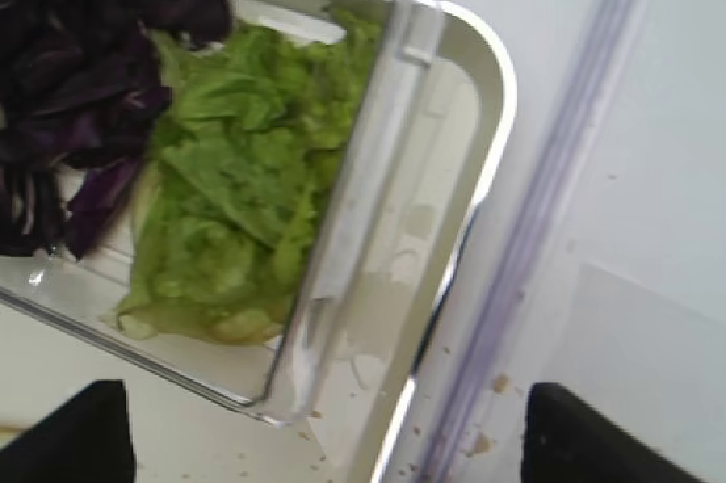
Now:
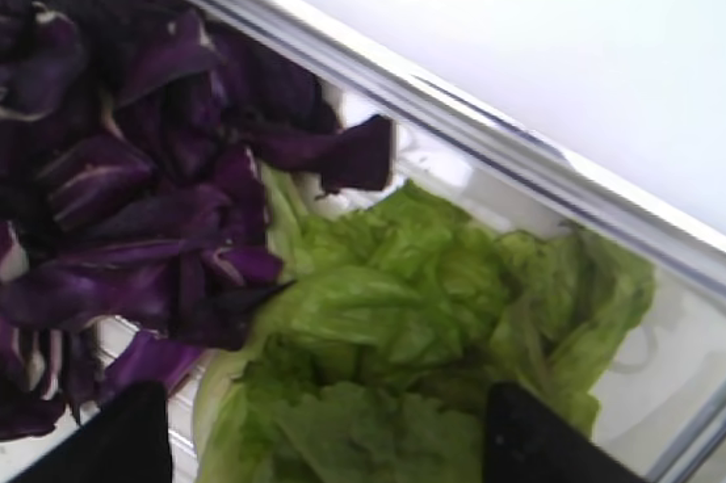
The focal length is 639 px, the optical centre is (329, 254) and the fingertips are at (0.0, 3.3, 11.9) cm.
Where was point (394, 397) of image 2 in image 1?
[244, 137]
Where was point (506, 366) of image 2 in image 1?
[311, 108]
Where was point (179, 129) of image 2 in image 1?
[96, 19]
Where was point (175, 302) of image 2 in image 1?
[106, 137]
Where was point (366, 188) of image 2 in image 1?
[219, 36]
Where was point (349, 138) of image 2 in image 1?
out of view
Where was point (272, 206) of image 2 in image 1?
[160, 54]
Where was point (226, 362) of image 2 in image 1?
[146, 175]
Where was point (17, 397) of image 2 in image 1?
[4, 231]
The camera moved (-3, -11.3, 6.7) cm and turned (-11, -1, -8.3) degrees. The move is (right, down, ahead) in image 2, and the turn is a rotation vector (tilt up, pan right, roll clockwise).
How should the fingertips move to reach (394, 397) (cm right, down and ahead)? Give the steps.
In image 1: (244, 137)
Lens distortion: small
Without the rotation = (244, 137) rotated by (11, 1, 8.3) degrees = (279, -6)
Parallax in y = -6 - 397 = -403 px
Pixels from centre = -6 - 254 = -260 px
Depth = (focal length * move down - pixels from centre * move ahead) / parallax = (639 * (-11.3) - (-260) * 6.7) / (-403) = (-7220.7 - (-1742)) / (-403) = -5478.7 / (-403) = 13.6 cm
Right of the camera = (x - centre x) * depth / focal length = (394 - 329) * 13.6 / 639 = 1.4 cm
Down from the camera = (y - centre y) * depth / focal length = (397 - 254) * 13.6 / 639 = 3.0 cm
From the fingertips = (right, down, depth) - fingertips = (1.4, 3.0, 13.6) - (0.0, 3.3, 11.9) = (1.4, -0.3, 1.7) cm
Would closing now pinch that exact spot? no
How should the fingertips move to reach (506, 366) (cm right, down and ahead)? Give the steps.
In image 1: (311, 108)
Lens distortion: small
Without the rotation = (311, 108) rotated by (11, 1, 8.3) degrees = (353, -29)
Parallax in y = -29 - 366 = -395 px
Pixels from centre = -29 - 254 = -283 px
Depth = (focal length * move down - pixels from centre * move ahead) / parallax = (639 * (-11.3) - (-283) * 6.7) / (-395) = (-7220.7 - (-1896.1)) / (-395) = -5324.6 / (-395) = 13.5 cm
Right of the camera = (x - centre x) * depth / focal length = (506 - 329) * 13.5 / 639 = 3.7 cm
Down from the camera = (y - centre y) * depth / focal length = (366 - 254) * 13.5 / 639 = 2.4 cm
From the fingertips = (right, down, depth) - fingertips = (3.7, 2.4, 13.5) - (0.0, 3.3, 11.9) = (3.7, -0.9, 1.6) cm
Would closing now pinch that exact spot? no
